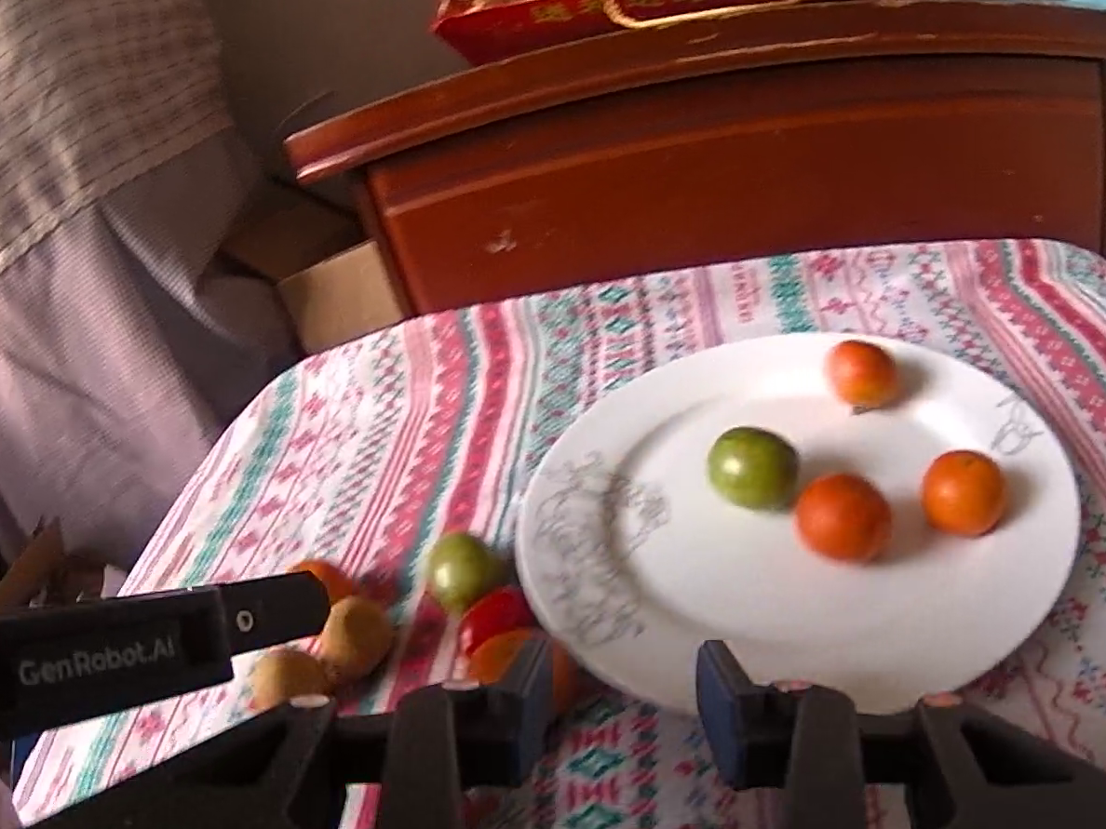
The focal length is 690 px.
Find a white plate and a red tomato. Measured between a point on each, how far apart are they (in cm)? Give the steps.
White plate: at (635, 565), depth ≈ 24.3 cm
Red tomato: at (500, 611), depth ≈ 22.8 cm
Gap in the image plane ≈ 4.8 cm
Depth gap = 24.3 − 22.8 = 1.5 cm
Distance = √(gap in the image plane² + depth gap²) = √(4.8² + 1.5²) = 5.0 cm
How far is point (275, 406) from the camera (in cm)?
41.1
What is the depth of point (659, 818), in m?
0.173
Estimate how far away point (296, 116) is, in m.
0.656
